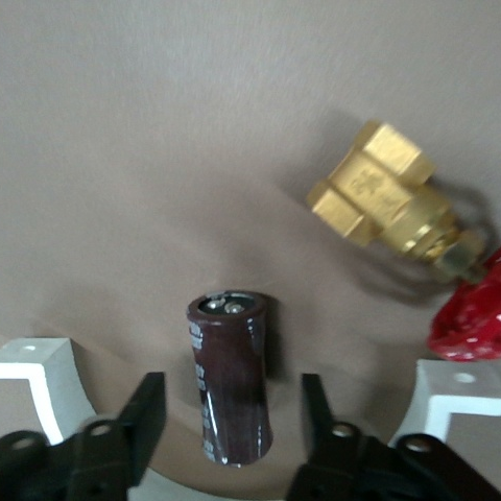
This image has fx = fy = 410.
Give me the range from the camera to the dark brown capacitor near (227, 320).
Maybe 136 mm.
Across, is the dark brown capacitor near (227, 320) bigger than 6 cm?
Nope
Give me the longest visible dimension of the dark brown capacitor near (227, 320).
Around 63 mm, longest side.
